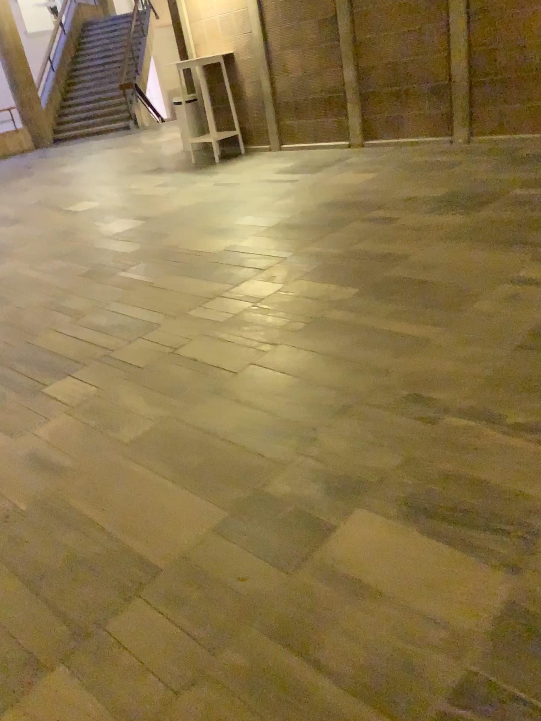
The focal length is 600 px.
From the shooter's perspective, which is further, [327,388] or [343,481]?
[327,388]

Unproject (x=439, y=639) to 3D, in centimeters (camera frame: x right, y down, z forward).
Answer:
(37, 62, 128)

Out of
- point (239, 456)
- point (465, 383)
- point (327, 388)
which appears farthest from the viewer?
point (327, 388)

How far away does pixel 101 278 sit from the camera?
402cm

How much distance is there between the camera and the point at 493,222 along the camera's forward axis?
3646 millimetres

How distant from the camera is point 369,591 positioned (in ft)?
4.70

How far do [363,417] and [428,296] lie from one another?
1.04 metres

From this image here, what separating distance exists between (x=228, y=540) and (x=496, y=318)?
154 centimetres

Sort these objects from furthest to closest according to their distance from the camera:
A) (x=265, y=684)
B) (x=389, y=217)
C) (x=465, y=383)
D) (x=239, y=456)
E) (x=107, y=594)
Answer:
(x=389, y=217), (x=465, y=383), (x=239, y=456), (x=107, y=594), (x=265, y=684)

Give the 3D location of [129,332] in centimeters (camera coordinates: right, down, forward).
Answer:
(-73, -11, 312)

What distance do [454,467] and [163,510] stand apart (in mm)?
881

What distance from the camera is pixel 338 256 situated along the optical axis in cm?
360

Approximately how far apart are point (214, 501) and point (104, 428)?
2.27 ft

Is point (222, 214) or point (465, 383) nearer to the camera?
point (465, 383)

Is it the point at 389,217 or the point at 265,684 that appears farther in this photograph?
the point at 389,217

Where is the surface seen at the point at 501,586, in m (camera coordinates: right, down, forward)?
(0.54, 0.54, 1.38)

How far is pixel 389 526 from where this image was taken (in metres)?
1.60

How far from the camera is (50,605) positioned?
61.5 inches

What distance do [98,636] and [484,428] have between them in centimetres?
127

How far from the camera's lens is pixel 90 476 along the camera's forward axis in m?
2.04

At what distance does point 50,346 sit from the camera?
124 inches

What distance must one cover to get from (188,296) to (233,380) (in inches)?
43.8

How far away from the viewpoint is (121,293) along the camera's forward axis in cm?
370
